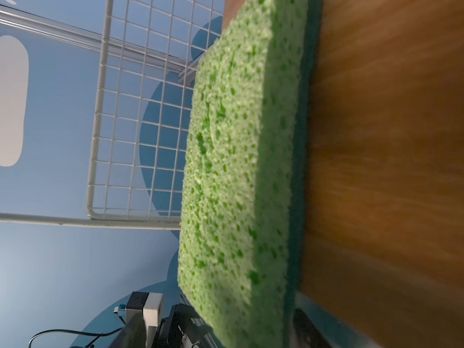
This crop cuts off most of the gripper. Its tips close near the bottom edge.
Question: What tool-frame translation puts the tip on the green sponge? Answer in a sentence.
Answer: To touch the green sponge, the robot must shift its gripper 0.011 m right, 0.039 m up and 0.011 m forward.

